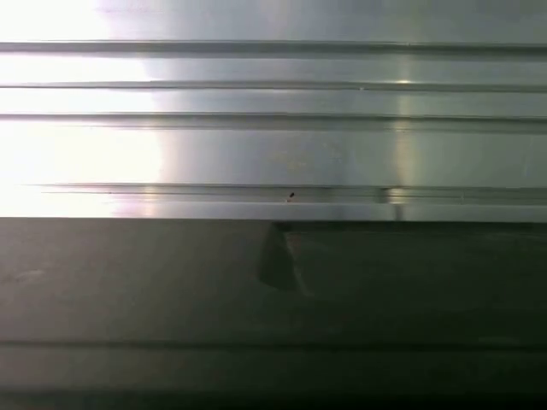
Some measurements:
the point at [173, 108] depth (from camera) (metres): 0.199
estimated depth of the point at [275, 51] (metres): 0.182
distance from the point at [418, 63] to the point at [275, 51] (metres): 0.081
